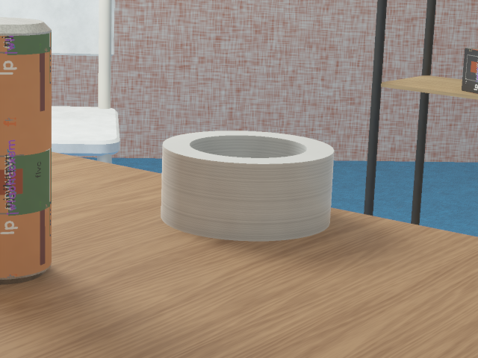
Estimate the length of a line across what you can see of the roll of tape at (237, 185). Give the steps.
Real size ≈ 10.7 cm
Edges: (161, 182), (331, 189)
Size in the image = √((331 − 161)² + (189 − 182)²) = 170 px
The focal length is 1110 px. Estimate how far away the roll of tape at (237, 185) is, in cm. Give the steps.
Distance = focal length × real size ÷ size in the image = 1110 × 10.7 ÷ 170 = 69.9 cm
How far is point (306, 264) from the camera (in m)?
0.630
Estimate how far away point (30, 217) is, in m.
0.571
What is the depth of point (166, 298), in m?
0.563
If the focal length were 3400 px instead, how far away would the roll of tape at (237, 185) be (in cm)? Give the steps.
Distance = focal length × real size ÷ size in the image = 3400 × 10.7 ÷ 170 = 214.0 cm
